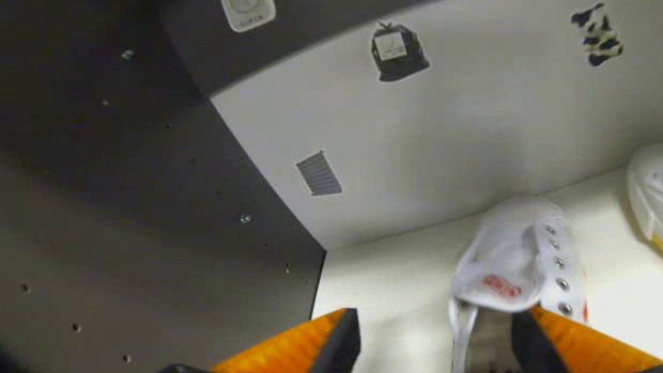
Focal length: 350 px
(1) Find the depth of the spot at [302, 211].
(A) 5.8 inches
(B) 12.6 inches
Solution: (B)
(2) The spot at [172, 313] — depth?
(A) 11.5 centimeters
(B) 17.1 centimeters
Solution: (B)
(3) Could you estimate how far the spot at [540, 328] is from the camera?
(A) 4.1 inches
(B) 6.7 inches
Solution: (A)
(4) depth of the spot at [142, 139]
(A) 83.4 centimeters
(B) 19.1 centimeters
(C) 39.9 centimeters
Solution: (B)
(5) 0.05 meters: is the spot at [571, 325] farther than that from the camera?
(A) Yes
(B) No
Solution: (A)
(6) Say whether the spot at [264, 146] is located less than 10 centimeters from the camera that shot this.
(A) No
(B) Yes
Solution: (A)
